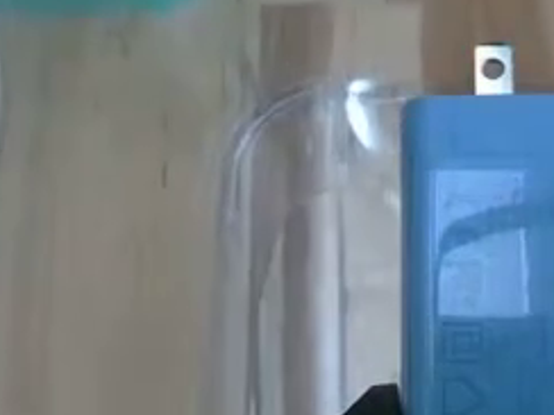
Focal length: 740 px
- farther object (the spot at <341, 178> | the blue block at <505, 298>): The spot at <341, 178>.
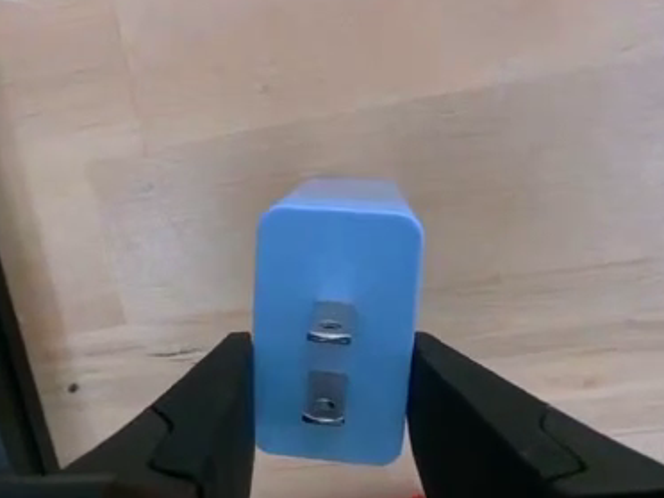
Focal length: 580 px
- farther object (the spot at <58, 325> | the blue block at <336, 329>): The spot at <58, 325>.
